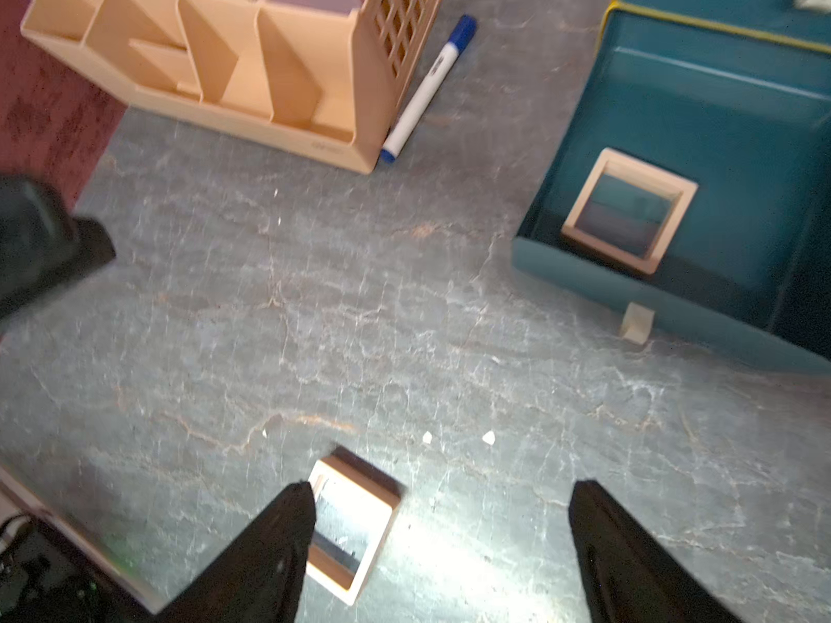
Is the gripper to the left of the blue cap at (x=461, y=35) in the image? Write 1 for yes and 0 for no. 1
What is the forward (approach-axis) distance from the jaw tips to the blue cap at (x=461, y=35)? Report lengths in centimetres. 32.5 cm.
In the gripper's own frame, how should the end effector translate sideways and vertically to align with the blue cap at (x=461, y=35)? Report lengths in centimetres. 2.0 cm right, 15.2 cm up.
